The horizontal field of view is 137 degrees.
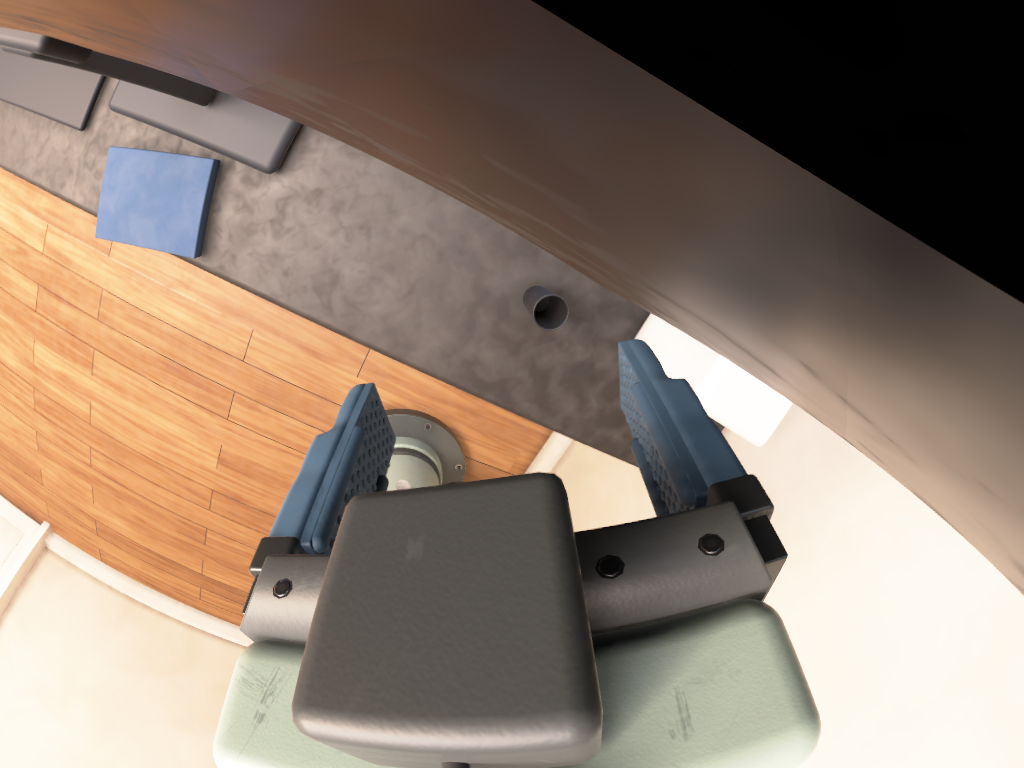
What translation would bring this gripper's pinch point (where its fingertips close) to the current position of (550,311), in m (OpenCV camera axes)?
(0.063, -0.113, 0.477)

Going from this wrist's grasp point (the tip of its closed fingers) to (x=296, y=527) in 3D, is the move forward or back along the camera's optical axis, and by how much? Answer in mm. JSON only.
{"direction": "back", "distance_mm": 65}

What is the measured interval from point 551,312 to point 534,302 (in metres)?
0.062

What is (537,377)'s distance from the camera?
712 millimetres

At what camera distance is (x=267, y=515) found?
157.2 centimetres

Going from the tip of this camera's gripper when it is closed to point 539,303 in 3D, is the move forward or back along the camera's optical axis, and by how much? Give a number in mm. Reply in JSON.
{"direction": "forward", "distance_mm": 491}

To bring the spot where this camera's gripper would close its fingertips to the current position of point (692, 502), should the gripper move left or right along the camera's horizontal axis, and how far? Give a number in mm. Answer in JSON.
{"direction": "right", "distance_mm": 44}

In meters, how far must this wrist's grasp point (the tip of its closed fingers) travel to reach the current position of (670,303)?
0.074

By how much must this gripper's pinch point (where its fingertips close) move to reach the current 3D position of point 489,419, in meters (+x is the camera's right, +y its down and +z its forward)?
(-0.079, 0.128, 1.425)

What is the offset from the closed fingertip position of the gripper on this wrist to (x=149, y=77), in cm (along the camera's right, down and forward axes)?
(-38.0, -32.9, 9.1)

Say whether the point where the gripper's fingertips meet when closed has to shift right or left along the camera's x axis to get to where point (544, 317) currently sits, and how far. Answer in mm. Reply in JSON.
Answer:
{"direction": "right", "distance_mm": 53}

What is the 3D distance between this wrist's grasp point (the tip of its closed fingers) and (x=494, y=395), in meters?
0.553

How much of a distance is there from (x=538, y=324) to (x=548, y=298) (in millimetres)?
83

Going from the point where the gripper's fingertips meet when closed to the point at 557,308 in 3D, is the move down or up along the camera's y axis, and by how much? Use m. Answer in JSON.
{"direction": "up", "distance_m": 0.114}

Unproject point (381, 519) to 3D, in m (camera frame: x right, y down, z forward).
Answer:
(-0.017, 0.018, 0.052)

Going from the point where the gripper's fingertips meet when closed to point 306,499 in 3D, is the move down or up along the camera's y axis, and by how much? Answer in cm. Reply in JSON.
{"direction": "down", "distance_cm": 2.7}

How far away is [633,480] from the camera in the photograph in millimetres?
1198

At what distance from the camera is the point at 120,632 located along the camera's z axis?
1309mm

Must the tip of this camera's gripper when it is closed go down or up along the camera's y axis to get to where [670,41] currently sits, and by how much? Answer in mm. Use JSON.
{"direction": "up", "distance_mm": 59}

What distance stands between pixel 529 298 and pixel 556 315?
47 millimetres
